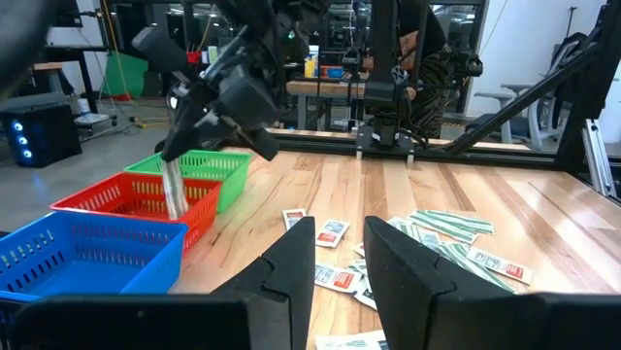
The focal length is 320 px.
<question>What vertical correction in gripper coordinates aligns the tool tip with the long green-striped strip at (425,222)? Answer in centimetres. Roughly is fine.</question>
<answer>down 15</answer>
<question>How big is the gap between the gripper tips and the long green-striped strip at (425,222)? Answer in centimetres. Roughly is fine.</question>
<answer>36</answer>
